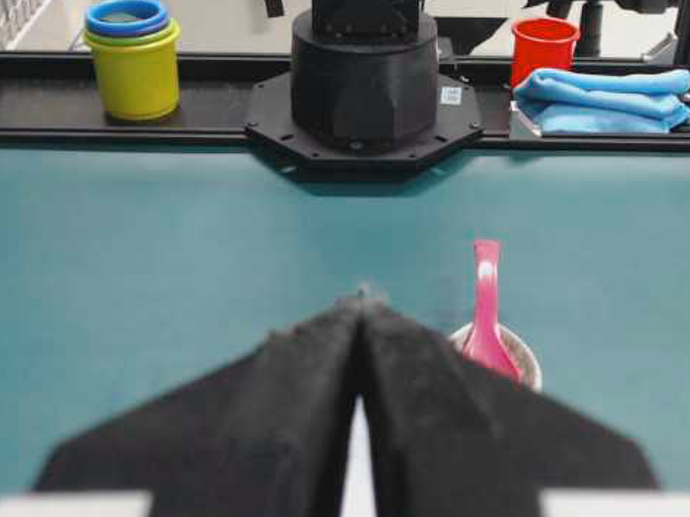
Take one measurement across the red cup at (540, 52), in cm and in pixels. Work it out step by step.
Physical size ≈ 5.4 cm
Edges: (513, 52), (573, 53)
Size in pixels = √((573 - 513)² + (53 - 52)²) = 60 px
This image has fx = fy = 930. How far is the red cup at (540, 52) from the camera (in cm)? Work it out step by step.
Distance = focal length × physical size / size in pixels = 930 × 5.4 / 60 = 83.7 cm
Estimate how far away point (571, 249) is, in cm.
62.9
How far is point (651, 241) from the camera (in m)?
0.638
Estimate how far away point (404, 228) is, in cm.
64.9
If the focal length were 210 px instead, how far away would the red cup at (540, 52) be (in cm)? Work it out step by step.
Distance = focal length × physical size / size in pixels = 210 × 5.4 / 60 = 18.9 cm
